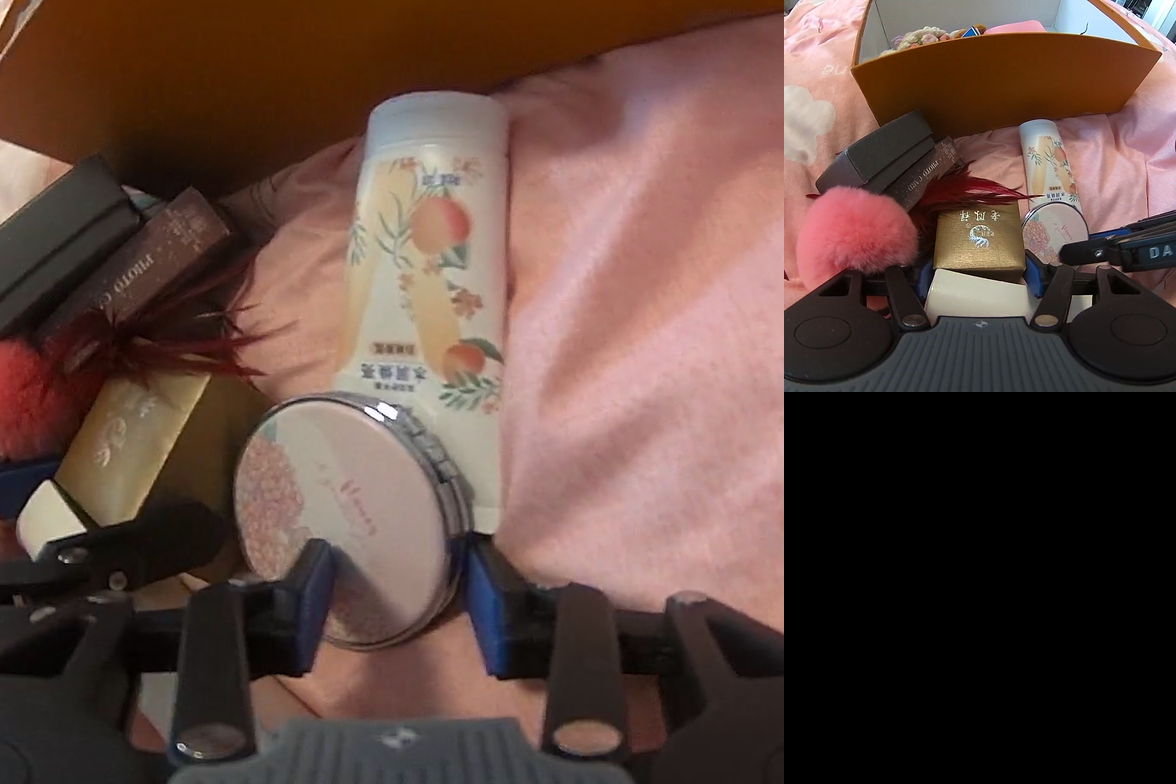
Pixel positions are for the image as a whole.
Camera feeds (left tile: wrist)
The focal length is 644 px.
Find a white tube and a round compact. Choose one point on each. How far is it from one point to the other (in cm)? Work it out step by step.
White tube: pixel (432, 255), depth ≈ 15.6 cm
Round compact: pixel (346, 512), depth ≈ 14.1 cm
Difference across the image ≈ 6.4 cm
Depth difference = 15.6 − 14.1 = 1.5 cm
Distance = √(difference across the image² + depth difference²) = √(6.4² + 1.5²) = 6.6 cm
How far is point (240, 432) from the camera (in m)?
0.194
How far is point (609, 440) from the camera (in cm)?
12.8
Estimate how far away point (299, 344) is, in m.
0.194
